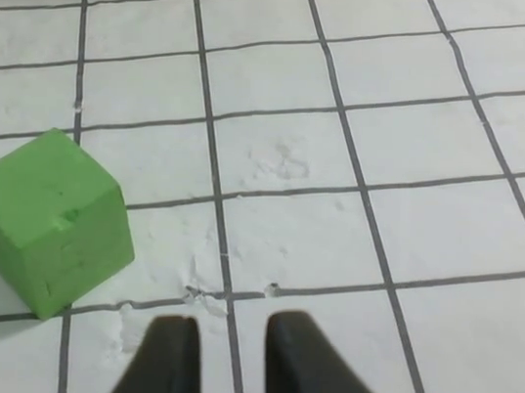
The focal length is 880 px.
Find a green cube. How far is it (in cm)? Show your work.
Location: (46, 223)
Edges: (6, 155), (98, 286)
Size in the image = sqrt((98 - 6)**2 + (286 - 155)**2) = 160 px
Actual size ~ 4.5 cm
Distance from the camera = focal length * actual size / size in the image = 880 * 4.5 / 160 = 24.8 cm
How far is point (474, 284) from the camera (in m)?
0.247
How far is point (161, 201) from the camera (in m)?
0.278
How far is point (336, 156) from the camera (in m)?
0.286
